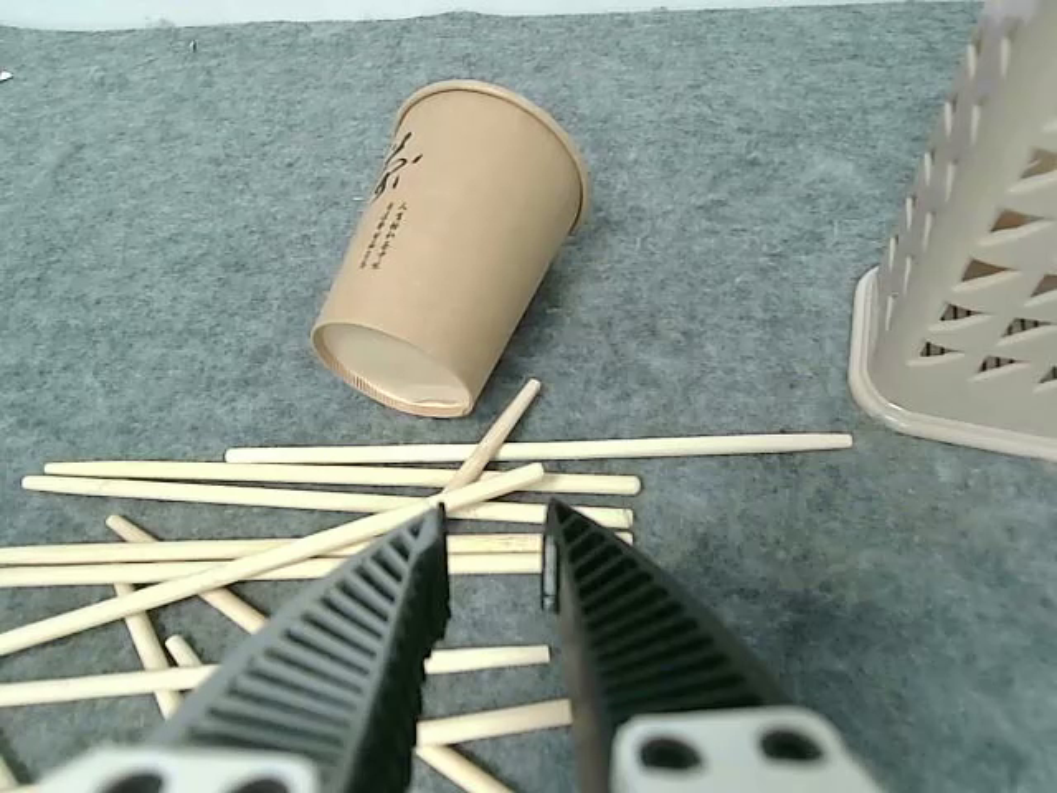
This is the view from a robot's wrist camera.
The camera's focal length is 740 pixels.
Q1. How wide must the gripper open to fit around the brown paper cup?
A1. 54 mm

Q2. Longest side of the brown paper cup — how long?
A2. 100 mm

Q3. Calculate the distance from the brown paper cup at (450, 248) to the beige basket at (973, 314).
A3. 131 mm

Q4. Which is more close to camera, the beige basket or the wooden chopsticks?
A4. the beige basket

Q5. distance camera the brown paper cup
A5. 206 mm

